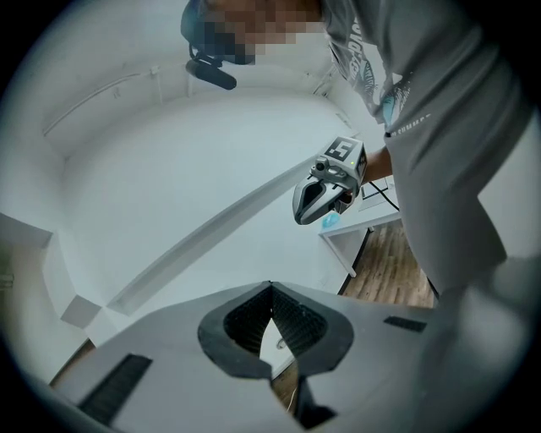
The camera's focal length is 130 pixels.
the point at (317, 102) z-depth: 2065 millimeters.
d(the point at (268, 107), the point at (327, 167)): 1721 millimeters.
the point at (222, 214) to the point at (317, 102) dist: 2965 millimeters.
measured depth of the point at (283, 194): 1170 millimeters.
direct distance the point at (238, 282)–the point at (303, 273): 571 millimeters.
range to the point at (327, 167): 236 millimeters.
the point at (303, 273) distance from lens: 1069 millimeters.
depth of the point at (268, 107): 1351 millimeters.
